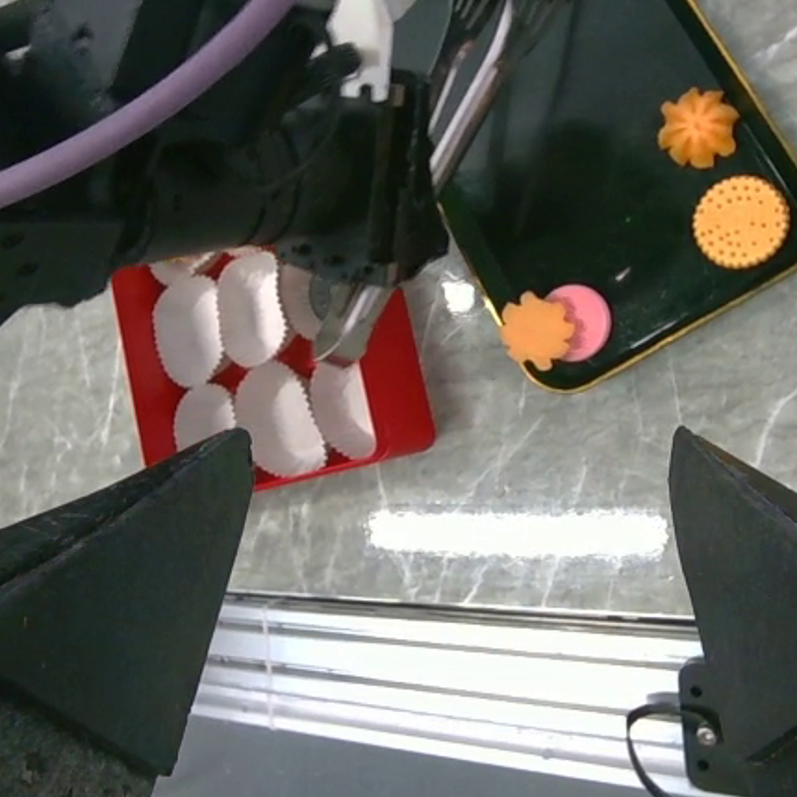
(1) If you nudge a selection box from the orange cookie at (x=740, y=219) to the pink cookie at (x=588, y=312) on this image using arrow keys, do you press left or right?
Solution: Left.
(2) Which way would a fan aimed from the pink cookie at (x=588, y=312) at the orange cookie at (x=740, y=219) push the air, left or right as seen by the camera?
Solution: Right.
